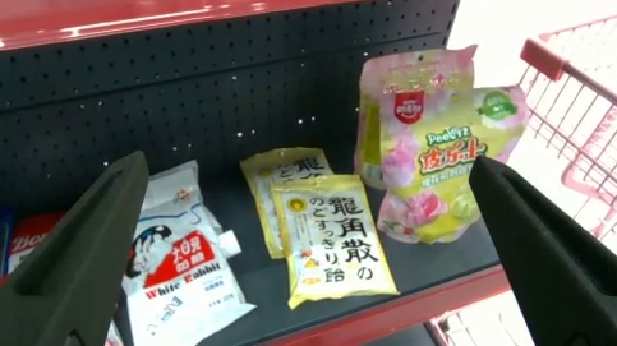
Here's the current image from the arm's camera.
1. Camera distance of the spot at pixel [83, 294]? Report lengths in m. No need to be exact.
0.08 meters
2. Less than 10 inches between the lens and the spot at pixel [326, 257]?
nope
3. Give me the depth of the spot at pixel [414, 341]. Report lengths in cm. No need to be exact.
87 centimeters
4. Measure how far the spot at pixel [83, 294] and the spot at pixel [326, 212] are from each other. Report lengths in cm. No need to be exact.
49 centimeters
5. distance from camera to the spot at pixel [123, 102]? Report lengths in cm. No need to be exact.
53 centimeters
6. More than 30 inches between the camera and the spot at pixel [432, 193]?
nope
